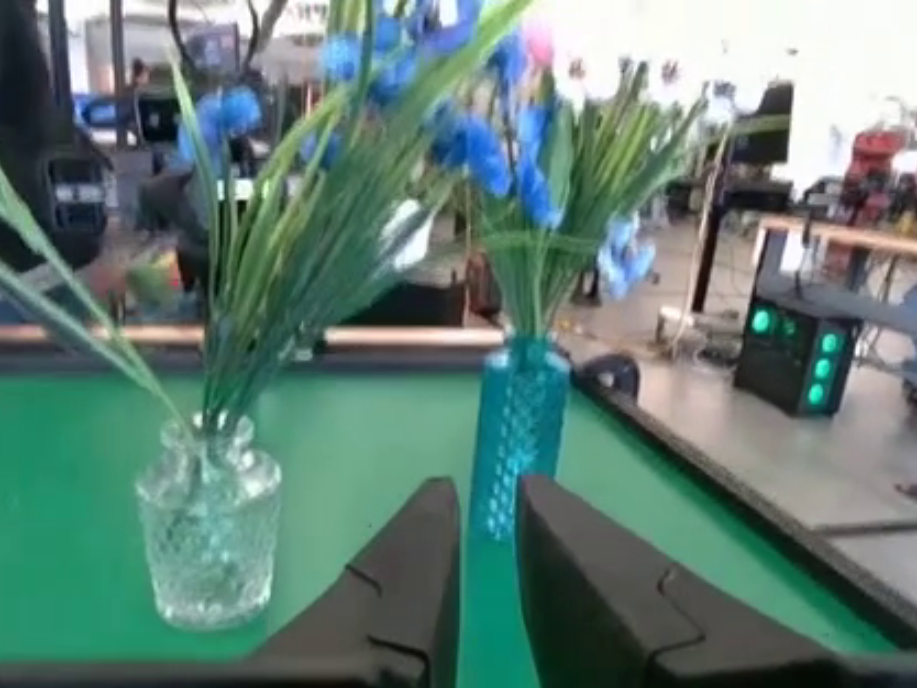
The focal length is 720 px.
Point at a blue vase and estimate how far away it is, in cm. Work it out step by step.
Location: (526, 370)
Edge pixels: (506, 538), (531, 338)
Apparent size = sqrt((531 - 506)^2 + (538 - 338)^2) = 202 px
Physical size: about 12.8 cm
Distance = focal length * physical size / apparent size = 720 * 12.8 / 202 = 45.6 cm
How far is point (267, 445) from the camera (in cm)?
57.4
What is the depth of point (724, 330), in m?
3.974
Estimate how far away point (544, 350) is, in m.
0.425
